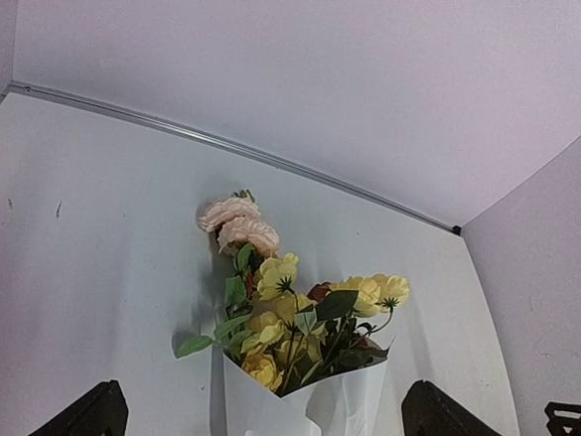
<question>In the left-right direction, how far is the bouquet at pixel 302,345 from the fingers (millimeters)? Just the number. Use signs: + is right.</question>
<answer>35</answer>
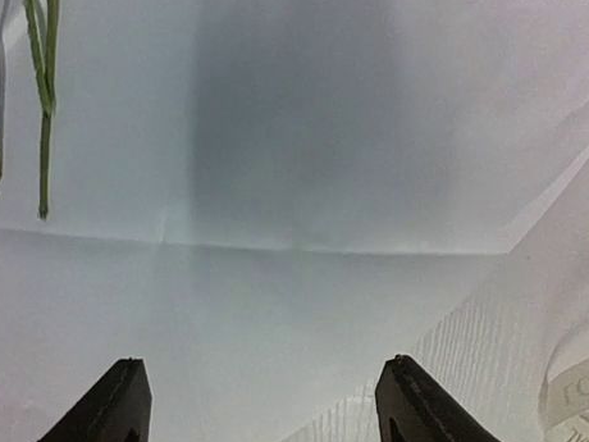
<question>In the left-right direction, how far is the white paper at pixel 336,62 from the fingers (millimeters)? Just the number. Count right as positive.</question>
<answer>30</answer>
